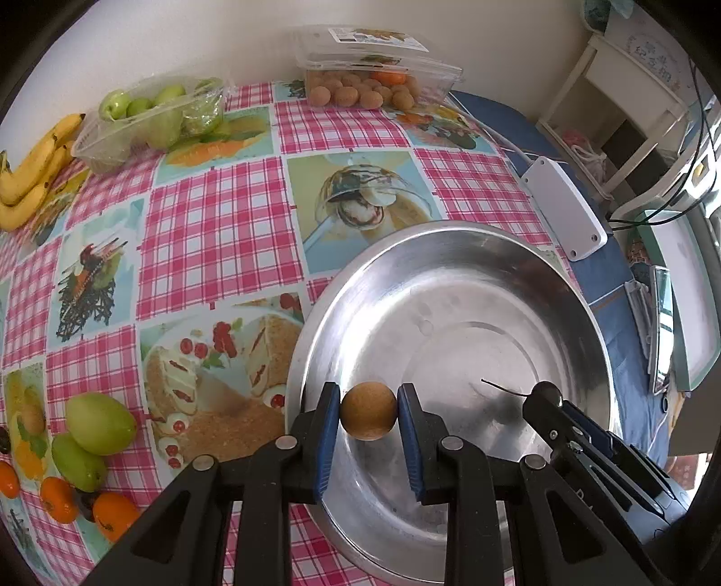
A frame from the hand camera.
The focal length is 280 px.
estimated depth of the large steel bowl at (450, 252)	0.17 m
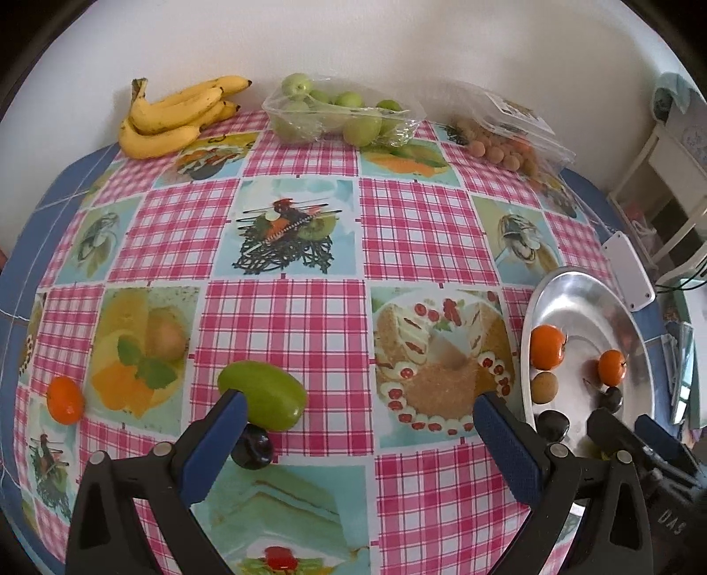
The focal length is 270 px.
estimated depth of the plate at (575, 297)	0.21 m
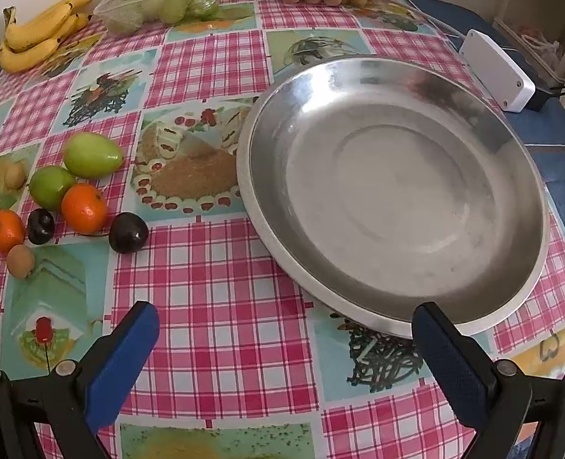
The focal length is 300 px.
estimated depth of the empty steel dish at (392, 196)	0.20 m
